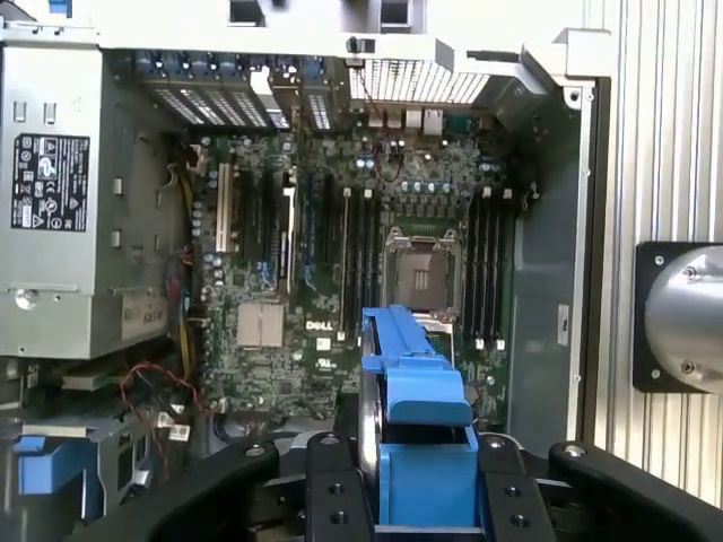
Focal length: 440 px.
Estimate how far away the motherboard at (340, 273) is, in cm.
43.9
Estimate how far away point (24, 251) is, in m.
0.295
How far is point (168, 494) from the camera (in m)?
0.084
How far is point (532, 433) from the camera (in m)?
0.381
